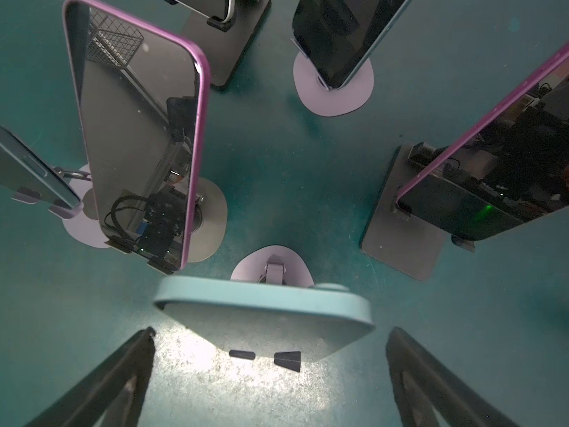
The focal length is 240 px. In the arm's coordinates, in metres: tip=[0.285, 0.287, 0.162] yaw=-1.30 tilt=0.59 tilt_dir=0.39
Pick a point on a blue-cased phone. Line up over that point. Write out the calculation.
Blue-cased phone: pixel (264, 307)
Where the gripper would land: (268, 339)
Offset right in the image ≈ 0.001 m
Offset up in the image ≈ 0.020 m
Image right, in the arm's axes = (cos(yaw), sin(yaw)) = (cos(-1.30), sin(-1.30)) = (0.267, -0.964)
Image up, in the arm's axes = (-sin(yaw), cos(yaw)) = (0.964, 0.267)
Move = offset right × image right + offset up × image up = 0.001 × (0.267, -0.964) + 0.020 × (0.964, 0.267) = (0.020, 0.004) m
New position = tip + move = (0.285, 0.287) + (0.020, 0.004) = (0.305, 0.291) m
Length of the move = √(0.020² + 0.004²) = 0.02040 m
Lined up before moving (within 0.02 m)? 0.02040 ≥ 0.02, so no
